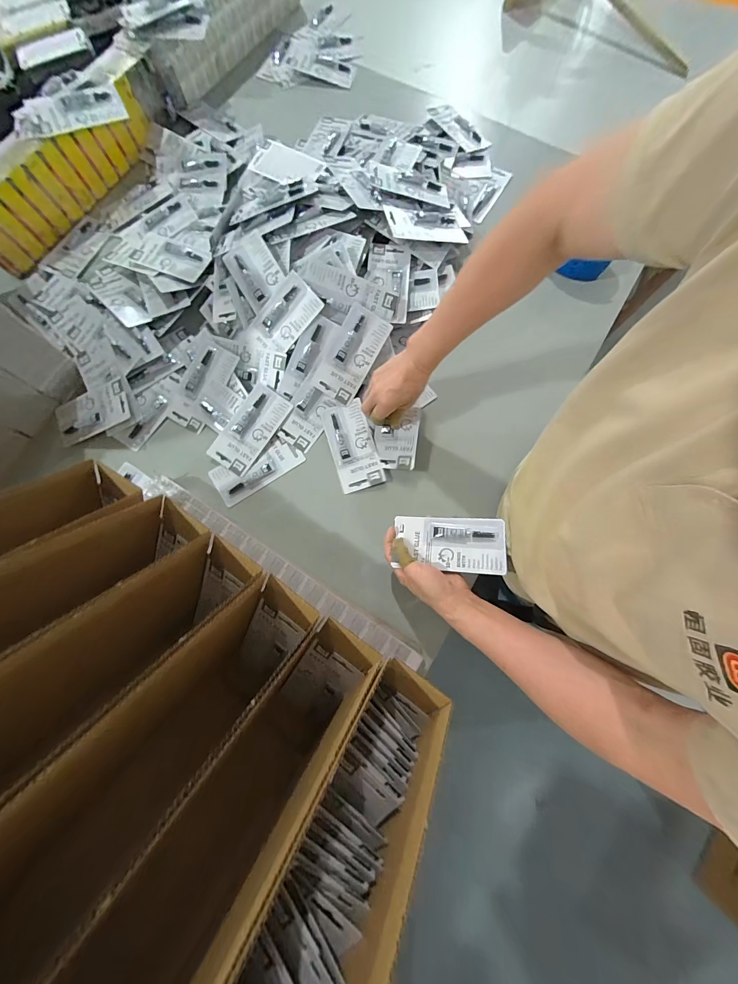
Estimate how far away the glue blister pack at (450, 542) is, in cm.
48.4
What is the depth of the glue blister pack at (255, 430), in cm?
60.1
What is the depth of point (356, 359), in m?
0.581
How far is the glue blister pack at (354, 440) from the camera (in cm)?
59.7
